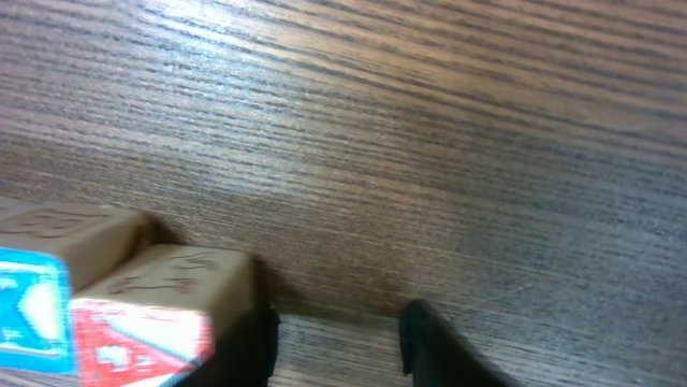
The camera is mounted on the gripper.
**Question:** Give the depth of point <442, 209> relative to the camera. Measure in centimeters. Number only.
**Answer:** 9.2

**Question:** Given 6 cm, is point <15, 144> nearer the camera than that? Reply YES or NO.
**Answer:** NO

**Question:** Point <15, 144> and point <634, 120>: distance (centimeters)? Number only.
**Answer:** 16.4

